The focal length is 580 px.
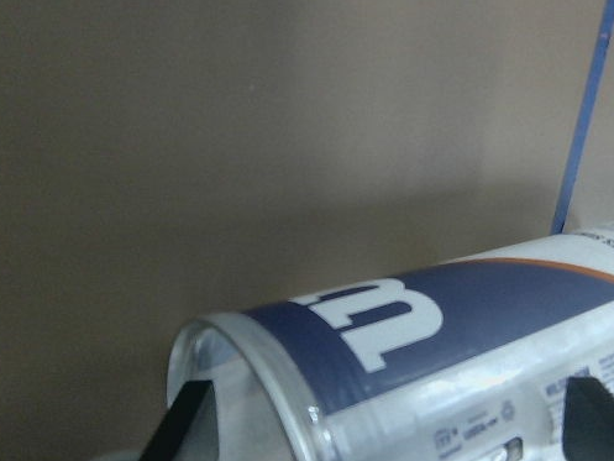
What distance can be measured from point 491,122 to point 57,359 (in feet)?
0.531

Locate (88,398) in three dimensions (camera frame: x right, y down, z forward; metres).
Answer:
(-0.057, 0.044, 0.153)

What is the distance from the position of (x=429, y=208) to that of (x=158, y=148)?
0.327ft

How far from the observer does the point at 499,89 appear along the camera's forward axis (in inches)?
8.24

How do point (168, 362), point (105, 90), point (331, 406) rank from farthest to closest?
point (168, 362), point (105, 90), point (331, 406)

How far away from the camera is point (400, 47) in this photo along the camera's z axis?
180 mm

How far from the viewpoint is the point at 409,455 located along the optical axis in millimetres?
116

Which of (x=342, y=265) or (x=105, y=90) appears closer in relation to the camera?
(x=105, y=90)

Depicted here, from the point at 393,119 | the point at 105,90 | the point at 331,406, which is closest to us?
the point at 331,406

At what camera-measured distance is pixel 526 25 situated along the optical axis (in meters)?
0.209

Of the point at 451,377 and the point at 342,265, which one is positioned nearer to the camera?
the point at 451,377

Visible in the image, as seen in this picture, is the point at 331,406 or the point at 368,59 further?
the point at 368,59

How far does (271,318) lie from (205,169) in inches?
1.89

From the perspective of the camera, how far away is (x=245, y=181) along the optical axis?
0.532 ft

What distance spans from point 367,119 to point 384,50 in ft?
0.070

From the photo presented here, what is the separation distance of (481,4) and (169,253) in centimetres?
13.1

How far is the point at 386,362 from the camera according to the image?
0.124 m

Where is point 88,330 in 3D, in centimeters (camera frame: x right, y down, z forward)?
(-5.5, 2.5, 14.9)

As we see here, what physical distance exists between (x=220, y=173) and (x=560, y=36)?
0.150 meters

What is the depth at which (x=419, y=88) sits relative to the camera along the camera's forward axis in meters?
0.188

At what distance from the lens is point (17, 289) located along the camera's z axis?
0.450 feet

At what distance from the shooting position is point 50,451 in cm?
15.1

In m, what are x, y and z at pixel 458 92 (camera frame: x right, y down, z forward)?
(0.052, -0.048, 0.198)
